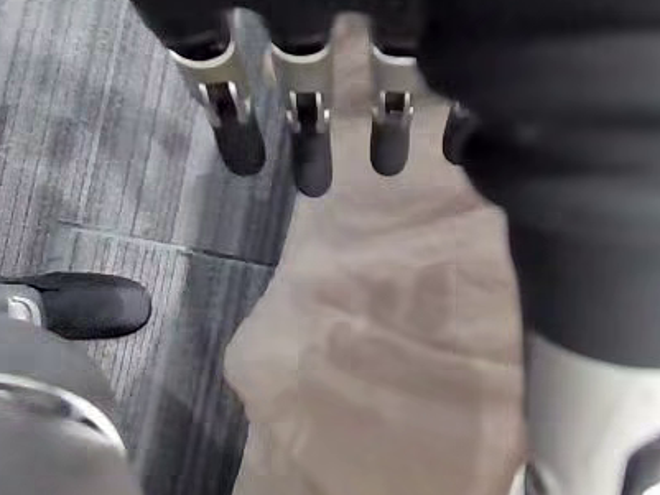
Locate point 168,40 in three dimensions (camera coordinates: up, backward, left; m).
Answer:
(0.041, -0.104, 0.032)

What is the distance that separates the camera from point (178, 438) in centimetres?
60.7

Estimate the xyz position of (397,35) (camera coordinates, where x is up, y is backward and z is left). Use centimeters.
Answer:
(4.0, -9.4, -1.3)

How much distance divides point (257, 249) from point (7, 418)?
517mm

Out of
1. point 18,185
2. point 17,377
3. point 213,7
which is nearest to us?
point 213,7

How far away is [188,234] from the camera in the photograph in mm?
612

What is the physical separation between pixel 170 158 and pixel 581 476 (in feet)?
1.96

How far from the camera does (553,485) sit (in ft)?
0.23

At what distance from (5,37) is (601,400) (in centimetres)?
65.4

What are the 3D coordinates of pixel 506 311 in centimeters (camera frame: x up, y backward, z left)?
(-2.5, -18.5, -6.7)

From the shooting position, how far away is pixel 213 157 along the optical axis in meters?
0.62

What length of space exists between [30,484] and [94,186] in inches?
20.10

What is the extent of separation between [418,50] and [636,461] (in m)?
0.06

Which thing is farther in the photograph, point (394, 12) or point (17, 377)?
point (17, 377)

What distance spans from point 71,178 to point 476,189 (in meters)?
0.59

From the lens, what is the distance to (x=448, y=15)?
0.05m

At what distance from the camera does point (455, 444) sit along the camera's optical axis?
180mm

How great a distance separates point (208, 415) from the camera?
62.0 centimetres

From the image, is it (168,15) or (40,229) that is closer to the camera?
(168,15)

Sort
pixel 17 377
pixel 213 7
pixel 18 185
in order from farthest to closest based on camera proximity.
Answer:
pixel 18 185 → pixel 17 377 → pixel 213 7

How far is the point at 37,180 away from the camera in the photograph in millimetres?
555

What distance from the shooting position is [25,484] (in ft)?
0.38
